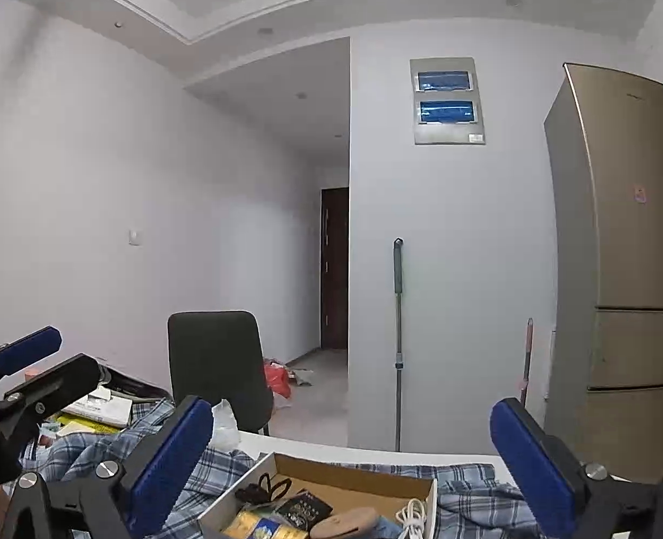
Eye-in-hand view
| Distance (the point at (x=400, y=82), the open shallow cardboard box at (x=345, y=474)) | 1.65 metres |
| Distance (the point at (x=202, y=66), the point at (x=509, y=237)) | 2.17 metres |
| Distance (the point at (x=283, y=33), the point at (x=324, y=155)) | 2.34 metres |
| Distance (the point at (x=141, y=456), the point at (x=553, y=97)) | 1.80 metres |
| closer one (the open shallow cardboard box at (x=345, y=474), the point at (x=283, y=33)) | The open shallow cardboard box at (x=345, y=474) |
